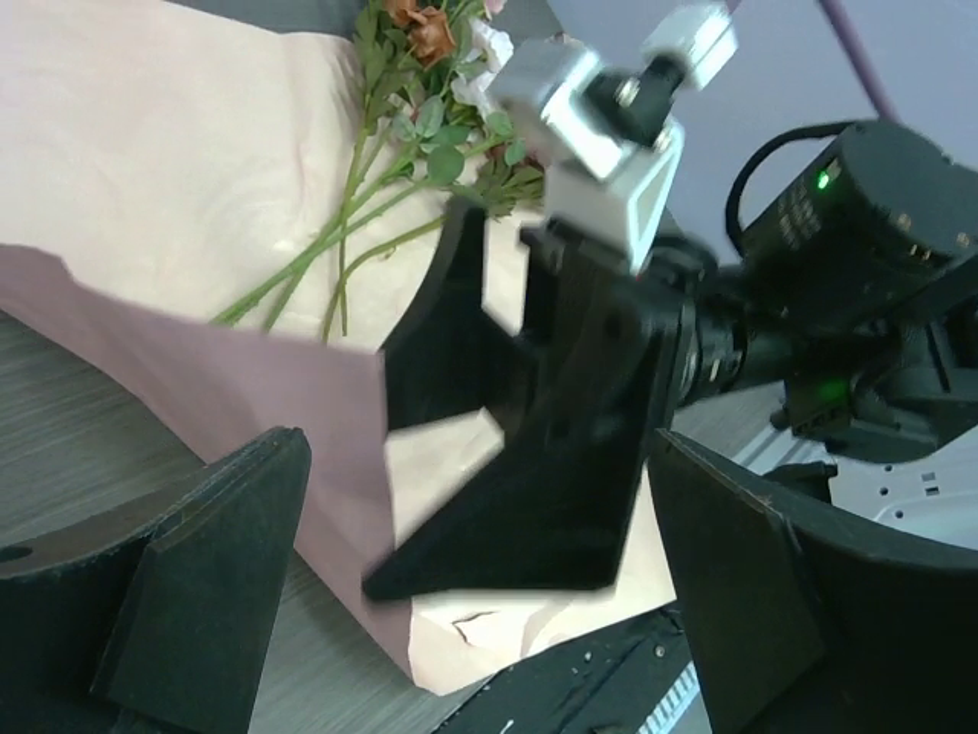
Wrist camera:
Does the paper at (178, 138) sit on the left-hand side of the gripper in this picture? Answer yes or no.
Yes

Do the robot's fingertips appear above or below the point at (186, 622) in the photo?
Above

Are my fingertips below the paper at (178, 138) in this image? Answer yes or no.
Yes

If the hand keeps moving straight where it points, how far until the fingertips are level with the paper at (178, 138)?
32.7 cm

